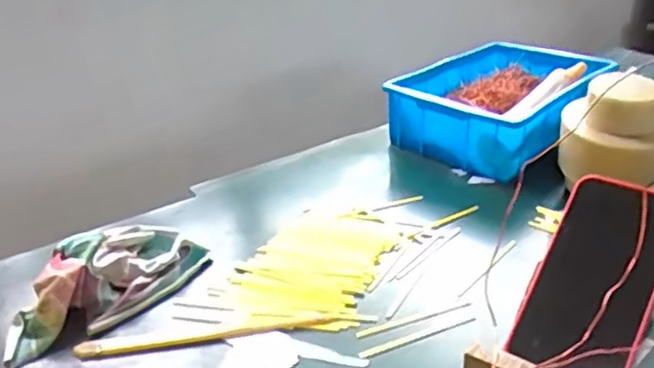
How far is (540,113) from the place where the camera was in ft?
2.458

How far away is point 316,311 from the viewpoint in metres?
0.544

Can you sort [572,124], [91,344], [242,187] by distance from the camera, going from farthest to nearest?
[242,187] → [572,124] → [91,344]

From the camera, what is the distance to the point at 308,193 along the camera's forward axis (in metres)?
0.801

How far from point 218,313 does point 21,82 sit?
0.805m

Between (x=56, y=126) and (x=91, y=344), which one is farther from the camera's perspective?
(x=56, y=126)

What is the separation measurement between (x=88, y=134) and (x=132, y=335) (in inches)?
36.05

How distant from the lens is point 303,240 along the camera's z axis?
63.8cm

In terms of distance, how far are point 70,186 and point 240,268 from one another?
92.0cm

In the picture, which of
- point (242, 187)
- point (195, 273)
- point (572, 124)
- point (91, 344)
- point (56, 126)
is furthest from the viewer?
point (56, 126)

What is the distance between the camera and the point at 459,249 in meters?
0.638

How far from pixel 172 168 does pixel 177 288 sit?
1.012 metres

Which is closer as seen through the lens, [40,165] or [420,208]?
[420,208]

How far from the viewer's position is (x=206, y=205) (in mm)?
748

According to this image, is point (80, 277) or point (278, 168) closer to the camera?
point (80, 277)

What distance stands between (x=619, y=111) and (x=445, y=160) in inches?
8.96

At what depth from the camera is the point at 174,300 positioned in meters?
0.577

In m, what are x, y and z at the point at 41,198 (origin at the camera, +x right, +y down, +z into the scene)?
(-0.601, 0.030, 1.335)

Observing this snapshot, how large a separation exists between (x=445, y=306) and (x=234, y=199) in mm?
316

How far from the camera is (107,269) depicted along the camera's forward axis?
22.17 inches

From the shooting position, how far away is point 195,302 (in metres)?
0.574

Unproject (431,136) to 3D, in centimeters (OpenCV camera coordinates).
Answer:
(13.5, -6.1, 82.1)

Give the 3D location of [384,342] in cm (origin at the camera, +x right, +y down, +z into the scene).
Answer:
(4.7, 12.9, 51.8)
